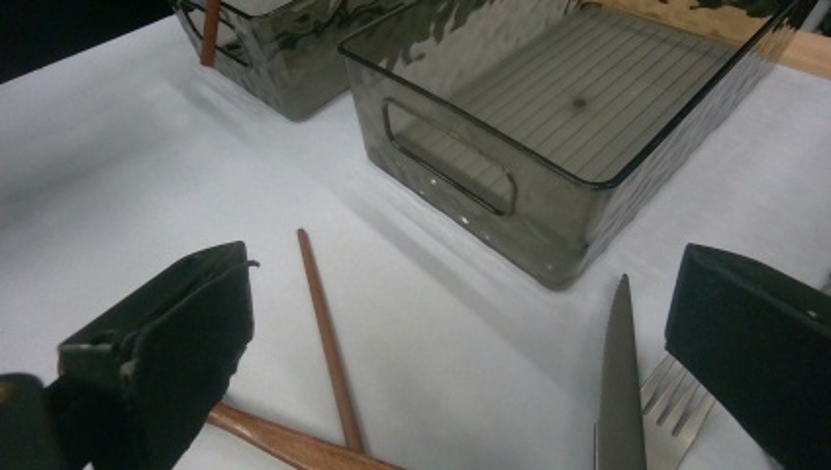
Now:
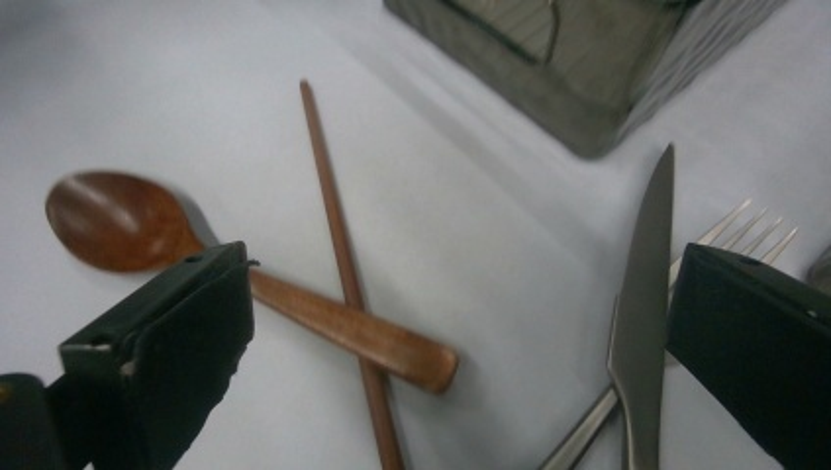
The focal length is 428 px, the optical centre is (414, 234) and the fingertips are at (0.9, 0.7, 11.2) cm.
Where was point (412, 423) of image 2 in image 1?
out of view
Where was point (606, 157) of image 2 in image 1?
[572, 287]
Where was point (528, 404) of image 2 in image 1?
out of view
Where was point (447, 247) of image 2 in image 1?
[438, 381]
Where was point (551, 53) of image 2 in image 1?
[514, 207]
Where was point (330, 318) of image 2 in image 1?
[332, 464]
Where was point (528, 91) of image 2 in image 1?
[498, 234]
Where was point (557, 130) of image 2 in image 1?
[527, 265]
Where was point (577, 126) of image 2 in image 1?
[543, 260]
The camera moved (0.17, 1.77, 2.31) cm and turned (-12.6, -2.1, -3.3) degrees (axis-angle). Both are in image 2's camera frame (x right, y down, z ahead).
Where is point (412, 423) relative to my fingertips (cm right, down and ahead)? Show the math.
Match in image 1: out of view, so can't triangulate
Depth ≈ 14.6 cm
Right of the camera = (x − centre x) × depth ÷ focal length = (412 − 414) × 14.6 ÷ 428 = -0.1 cm
Down from the camera = (y − centre y) × depth ÷ focal length = (423 − 234) × 14.6 ÷ 428 = 6.4 cm
From the fingertips = (right, down, depth) − fingertips = (-0.1, 6.4, 14.6) − (0.9, 0.7, 11.2) = (-1.0, 5.7, 3.4) cm
If I closed now, would that point be between the fingertips? no
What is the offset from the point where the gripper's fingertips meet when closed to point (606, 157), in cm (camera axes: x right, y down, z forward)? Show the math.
Match in image 1: (572, 287)
Lens distortion: small
Corrected for the turn = (572, 287) rotated by (12.6, 2.1, 3.3) degrees = (589, 202)
Disparity in y = 202 − 157 = 45 px
Pixels from centre = 202 − 234 = -32 px
Depth = (focal length × move down − pixels from centre × move ahead) ÷ disparity = (428 × 1.77 − (-32) × 2.31) ÷ 45 = (757.56 − (-73.92)) ÷ 45 = 831.48 ÷ 45 = 18.5 cm
Right of the camera = (x − centre x) × depth ÷ focal length = (606 − 414) × 18.5 ÷ 428 = 8.3 cm
Down from the camera = (y − centre y) × depth ÷ focal length = (157 − 234) × 18.5 ÷ 428 = -3.3 cm
From the fingertips = (right, down, depth) − fingertips = (8.3, -3.3, 18.5) − (0.9, 0.7, 11.2) = (7.4, -4.0, 7.3) cm
If I closed now, would that point be between the fingertips? no
